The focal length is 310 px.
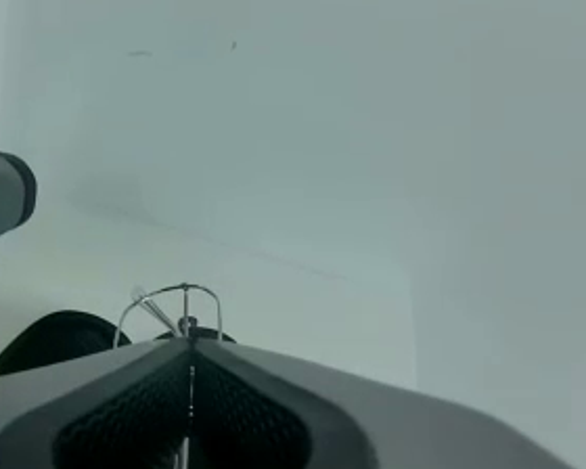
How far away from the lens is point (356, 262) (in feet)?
1.355

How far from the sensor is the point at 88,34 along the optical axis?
0.433m

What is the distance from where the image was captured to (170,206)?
46.8 centimetres

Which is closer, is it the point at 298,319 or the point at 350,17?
the point at 350,17

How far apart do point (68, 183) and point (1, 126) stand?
356 millimetres

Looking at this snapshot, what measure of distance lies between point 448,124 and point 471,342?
10.48 inches

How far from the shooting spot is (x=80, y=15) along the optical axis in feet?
1.401

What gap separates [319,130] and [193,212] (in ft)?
0.722

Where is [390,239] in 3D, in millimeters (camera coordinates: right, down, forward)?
(118, 7, 395)

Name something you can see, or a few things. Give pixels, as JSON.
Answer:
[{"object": "case", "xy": [49, 342]}]

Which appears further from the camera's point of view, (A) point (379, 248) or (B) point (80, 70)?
(B) point (80, 70)

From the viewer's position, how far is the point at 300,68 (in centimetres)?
36.8

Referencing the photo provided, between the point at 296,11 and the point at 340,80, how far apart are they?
108mm

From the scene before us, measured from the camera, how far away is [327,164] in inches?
15.44

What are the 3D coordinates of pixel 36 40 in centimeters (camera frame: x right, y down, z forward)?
(-55.9, -43.7, 47.3)

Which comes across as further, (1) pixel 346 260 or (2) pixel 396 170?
(1) pixel 346 260

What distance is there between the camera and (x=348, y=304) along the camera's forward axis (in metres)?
0.421

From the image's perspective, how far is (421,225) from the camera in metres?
0.382
